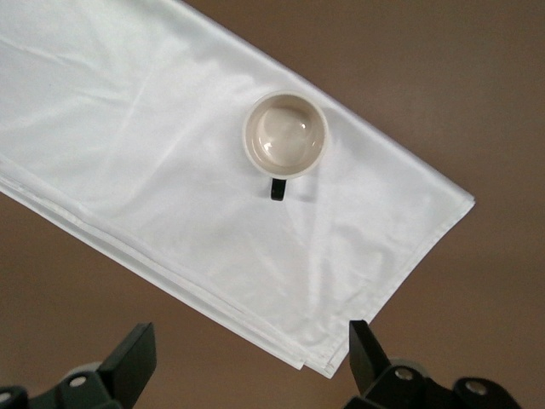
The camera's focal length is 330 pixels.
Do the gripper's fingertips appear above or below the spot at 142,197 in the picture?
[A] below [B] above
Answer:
[A] below
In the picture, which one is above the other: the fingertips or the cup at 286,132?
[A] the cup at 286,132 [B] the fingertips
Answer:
[A] the cup at 286,132
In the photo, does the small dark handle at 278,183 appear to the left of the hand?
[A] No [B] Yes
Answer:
[A] No
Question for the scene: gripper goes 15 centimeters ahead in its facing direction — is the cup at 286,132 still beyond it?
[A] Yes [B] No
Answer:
[A] Yes
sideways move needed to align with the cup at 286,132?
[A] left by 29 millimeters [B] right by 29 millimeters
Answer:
[B] right by 29 millimeters
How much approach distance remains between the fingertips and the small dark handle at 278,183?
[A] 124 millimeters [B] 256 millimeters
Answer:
[B] 256 millimeters
